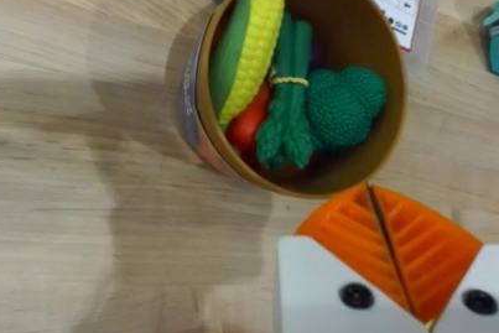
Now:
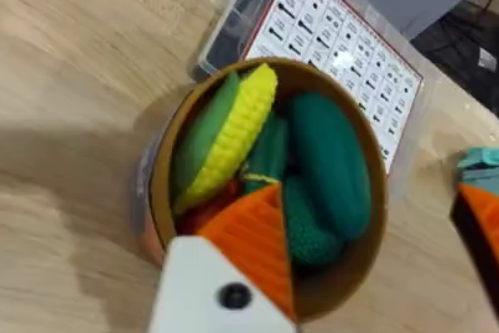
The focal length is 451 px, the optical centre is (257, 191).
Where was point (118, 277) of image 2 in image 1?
[187, 187]
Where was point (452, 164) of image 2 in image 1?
[478, 23]
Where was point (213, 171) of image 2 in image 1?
[245, 81]
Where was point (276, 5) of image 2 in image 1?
out of view
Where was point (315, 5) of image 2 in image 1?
out of view
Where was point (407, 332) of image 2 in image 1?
[450, 192]
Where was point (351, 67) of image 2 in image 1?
out of view
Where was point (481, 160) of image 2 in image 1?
out of view
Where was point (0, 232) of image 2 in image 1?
[88, 167]
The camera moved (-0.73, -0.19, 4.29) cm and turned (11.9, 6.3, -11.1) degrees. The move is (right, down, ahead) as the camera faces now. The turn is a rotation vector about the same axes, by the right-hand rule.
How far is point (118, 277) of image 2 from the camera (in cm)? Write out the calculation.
In image 1: (187, 187)
Lens distortion: small
Corrected for the turn = (187, 187) rotated by (-11.9, -6.3, 11.1) degrees = (126, 263)
Parallax in y = 263 - 277 = -14 px
Pixels from centre = 263 - 191 = 72 px
Depth = (focal length × move down - pixels from centre × move ahead) / parallax = (451 × (-0.19) - 72 × 4.29) / (-14) = (-85.69 - 308.88) / (-14) = -394.57 / (-14) = 28.2 cm
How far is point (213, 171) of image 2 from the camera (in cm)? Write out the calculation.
In image 1: (245, 81)
Lens distortion: small
Corrected for the turn = (245, 81) rotated by (-11.9, -6.3, 11.1) degrees = (208, 171)
Parallax in x = 208 - 213 = -5 px, too small to triangulate
Depth by eye ≈ 21.7 cm
